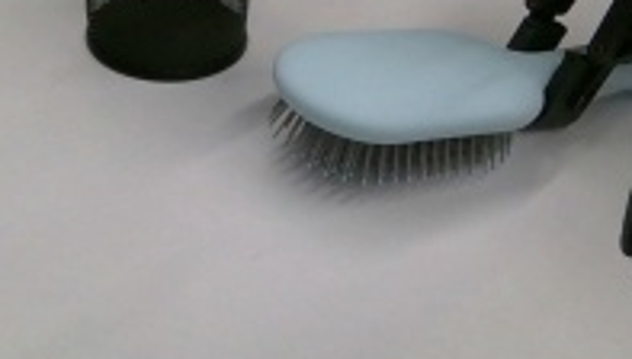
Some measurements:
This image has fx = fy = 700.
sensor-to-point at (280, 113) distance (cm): 32.2
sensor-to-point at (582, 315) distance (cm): 25.9
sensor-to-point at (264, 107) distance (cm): 32.3
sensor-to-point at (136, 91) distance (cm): 31.9
